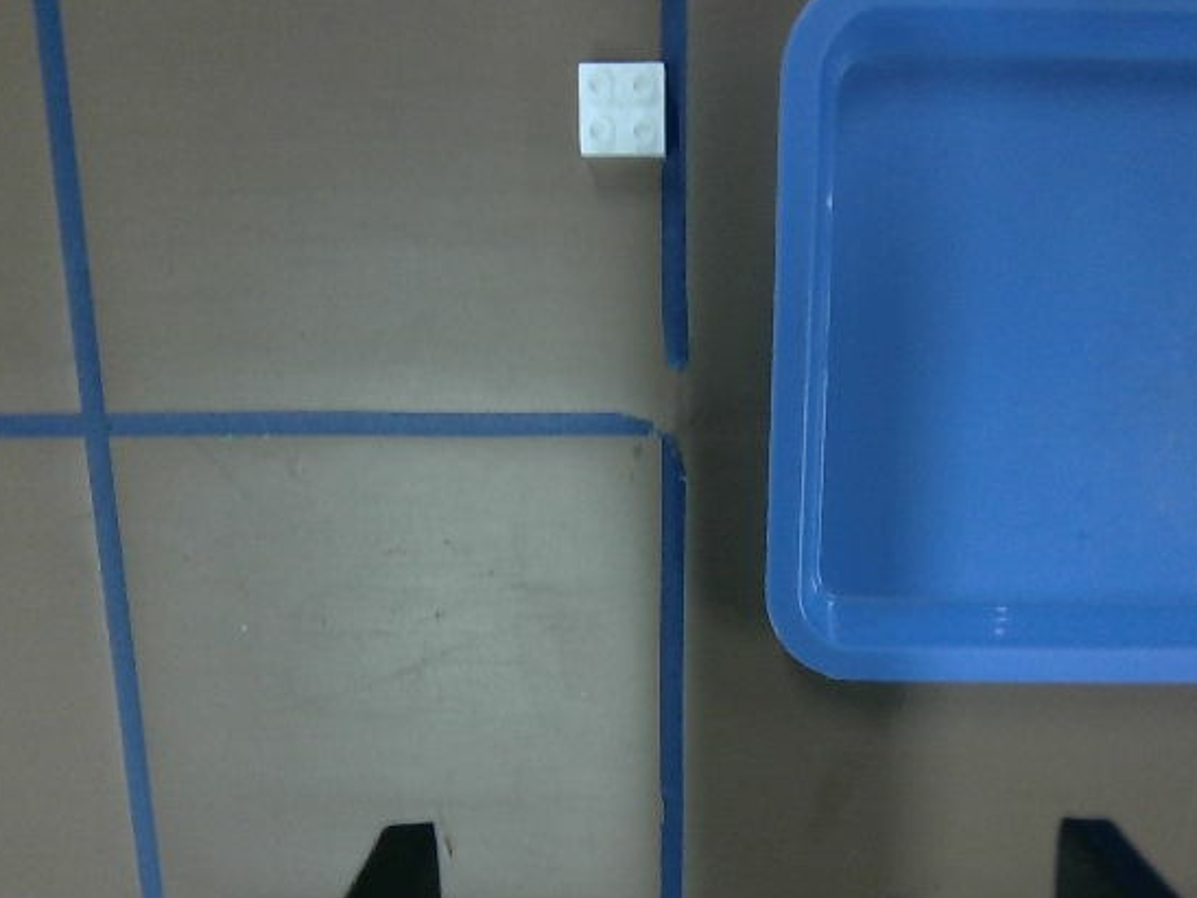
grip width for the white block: 3.2 centimeters
